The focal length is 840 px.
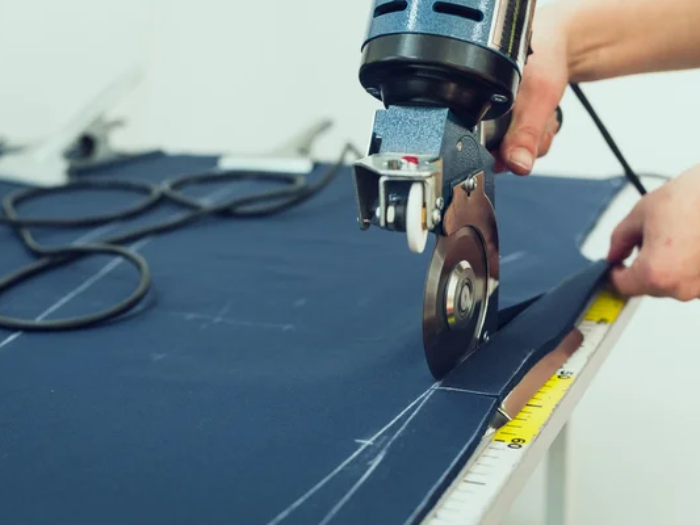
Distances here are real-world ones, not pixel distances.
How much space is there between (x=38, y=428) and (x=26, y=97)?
1.34 meters

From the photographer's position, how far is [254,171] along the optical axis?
4.01 ft

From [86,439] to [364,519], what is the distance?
0.66 ft

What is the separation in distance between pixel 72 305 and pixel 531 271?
44 centimetres

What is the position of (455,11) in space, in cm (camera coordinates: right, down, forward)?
(7, -16, 53)

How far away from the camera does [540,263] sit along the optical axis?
0.84m

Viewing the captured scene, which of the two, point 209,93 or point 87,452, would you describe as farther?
point 209,93

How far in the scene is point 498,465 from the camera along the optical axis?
478mm

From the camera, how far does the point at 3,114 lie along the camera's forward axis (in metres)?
1.70

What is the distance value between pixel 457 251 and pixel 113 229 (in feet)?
1.86

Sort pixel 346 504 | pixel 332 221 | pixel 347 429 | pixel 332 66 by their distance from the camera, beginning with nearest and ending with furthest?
1. pixel 346 504
2. pixel 347 429
3. pixel 332 221
4. pixel 332 66

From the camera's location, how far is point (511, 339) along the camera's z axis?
622 mm

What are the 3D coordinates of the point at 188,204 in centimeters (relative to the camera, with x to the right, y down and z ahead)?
(-20, -7, 105)

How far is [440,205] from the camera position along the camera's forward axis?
517mm

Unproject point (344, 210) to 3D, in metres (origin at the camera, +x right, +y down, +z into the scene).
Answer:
(-0.01, -0.06, 1.05)

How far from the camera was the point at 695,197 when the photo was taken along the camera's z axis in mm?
709

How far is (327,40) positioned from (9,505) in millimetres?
1299

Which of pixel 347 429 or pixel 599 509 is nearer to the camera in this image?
pixel 347 429

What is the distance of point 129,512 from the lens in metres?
0.45

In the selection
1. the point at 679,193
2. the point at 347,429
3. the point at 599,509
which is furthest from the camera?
the point at 599,509

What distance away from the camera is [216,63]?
5.66ft

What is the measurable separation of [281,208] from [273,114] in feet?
2.30

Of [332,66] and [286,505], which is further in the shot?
[332,66]
